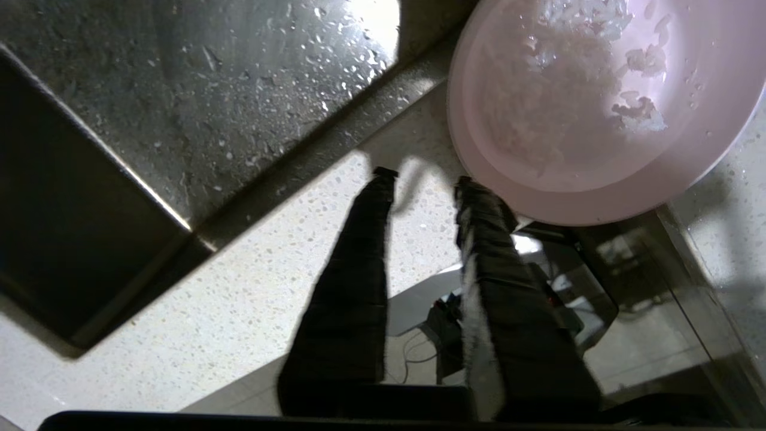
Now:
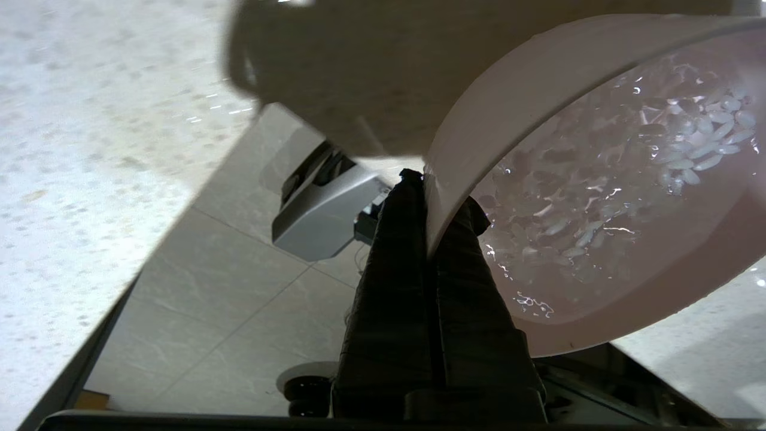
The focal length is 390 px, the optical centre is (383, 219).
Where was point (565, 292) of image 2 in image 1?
out of view
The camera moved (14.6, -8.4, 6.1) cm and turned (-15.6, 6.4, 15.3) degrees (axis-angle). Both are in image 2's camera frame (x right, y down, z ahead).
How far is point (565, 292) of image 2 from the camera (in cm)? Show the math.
Same point in image 1: out of view, so can't triangulate
Depth by eye ≈ 17.1 cm
